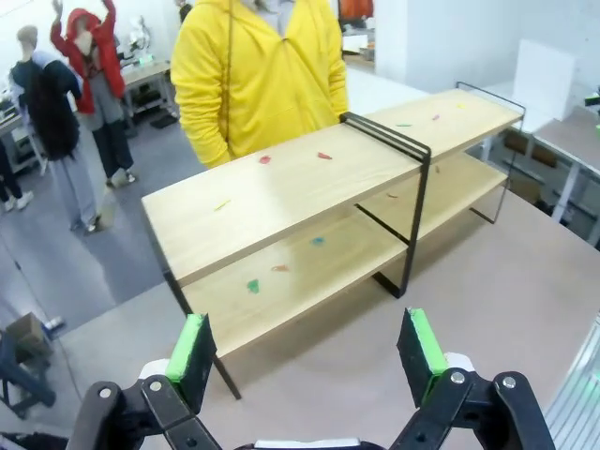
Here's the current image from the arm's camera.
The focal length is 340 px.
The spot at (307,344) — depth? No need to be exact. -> 66 centimetres
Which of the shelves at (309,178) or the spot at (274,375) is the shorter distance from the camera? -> the shelves at (309,178)
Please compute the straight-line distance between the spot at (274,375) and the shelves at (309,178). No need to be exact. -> 38 centimetres
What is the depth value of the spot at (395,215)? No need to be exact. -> 69 centimetres
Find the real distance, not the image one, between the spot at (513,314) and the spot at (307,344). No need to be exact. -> 47 centimetres
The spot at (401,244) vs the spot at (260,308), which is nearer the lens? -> the spot at (260,308)
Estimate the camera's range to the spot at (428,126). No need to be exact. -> 60 centimetres
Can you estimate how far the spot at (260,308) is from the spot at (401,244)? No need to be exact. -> 29 centimetres
